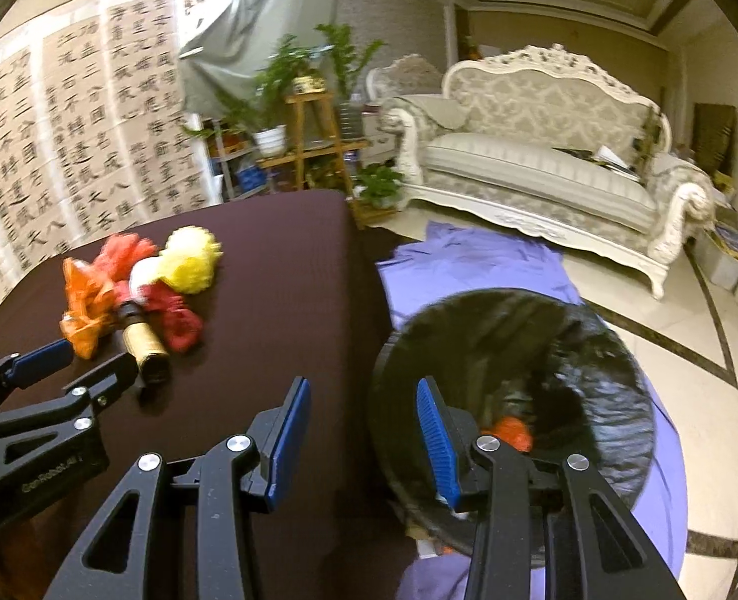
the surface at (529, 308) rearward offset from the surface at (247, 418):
16.6 cm
